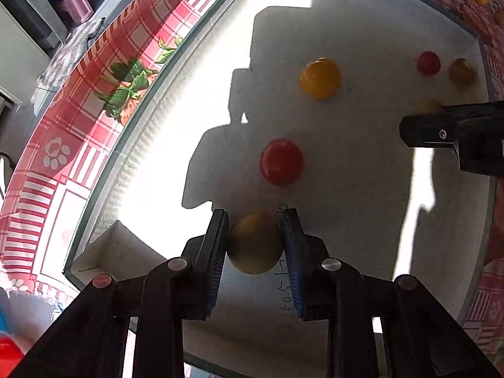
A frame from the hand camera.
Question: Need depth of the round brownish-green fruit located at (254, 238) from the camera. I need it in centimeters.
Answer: 10.5 cm

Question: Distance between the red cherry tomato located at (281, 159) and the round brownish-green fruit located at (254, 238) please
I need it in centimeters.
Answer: 4.0 cm

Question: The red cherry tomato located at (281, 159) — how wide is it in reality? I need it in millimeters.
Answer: 22 mm

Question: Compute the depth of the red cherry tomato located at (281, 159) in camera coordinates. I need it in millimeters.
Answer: 121 mm

